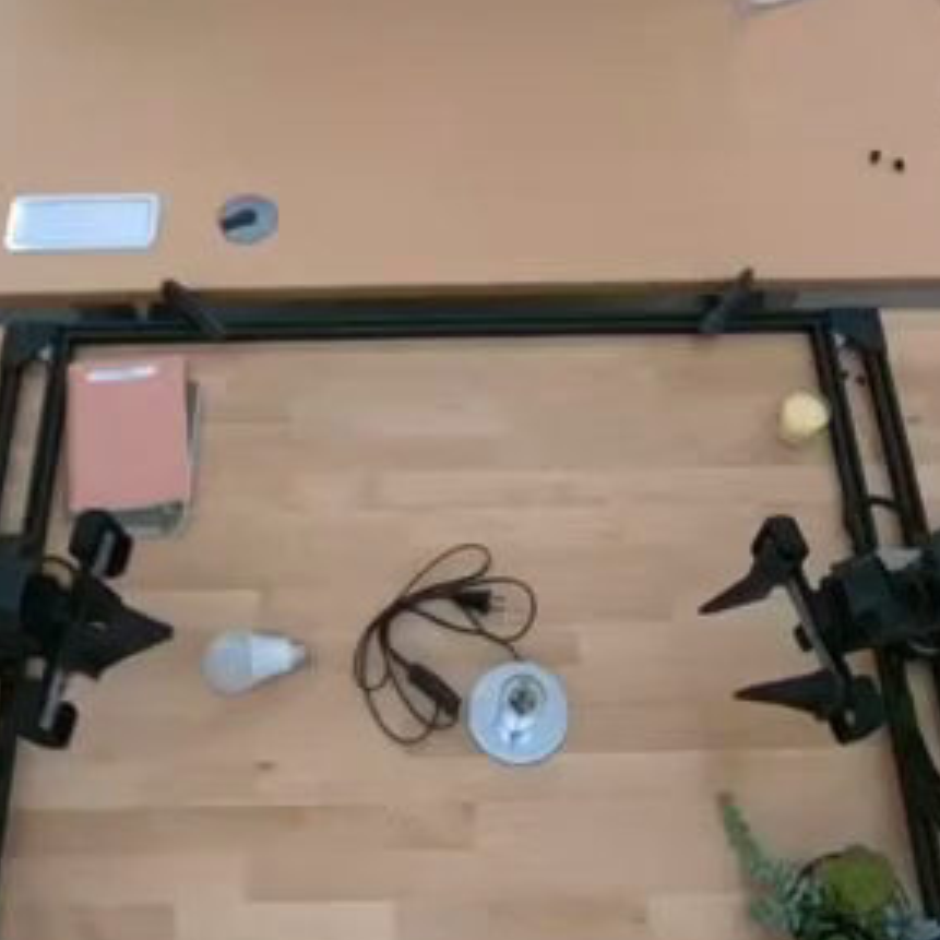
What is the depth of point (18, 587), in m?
0.763
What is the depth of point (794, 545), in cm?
86.3
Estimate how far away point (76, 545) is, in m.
0.832
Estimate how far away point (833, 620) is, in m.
0.856
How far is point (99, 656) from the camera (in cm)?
82.1
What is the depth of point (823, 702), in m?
0.829
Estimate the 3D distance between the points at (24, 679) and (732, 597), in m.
0.561
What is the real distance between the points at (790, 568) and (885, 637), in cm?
10.6
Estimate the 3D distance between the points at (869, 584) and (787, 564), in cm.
8.5
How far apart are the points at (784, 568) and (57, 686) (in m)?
0.589
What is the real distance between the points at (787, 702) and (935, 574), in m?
0.151
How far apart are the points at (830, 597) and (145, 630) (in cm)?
54.4
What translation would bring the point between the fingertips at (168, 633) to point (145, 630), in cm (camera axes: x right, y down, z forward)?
-1.7, -0.3, -0.4
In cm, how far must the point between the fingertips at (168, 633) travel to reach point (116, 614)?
4.4
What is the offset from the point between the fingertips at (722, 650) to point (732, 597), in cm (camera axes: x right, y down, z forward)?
1.3, -4.1, 1.7
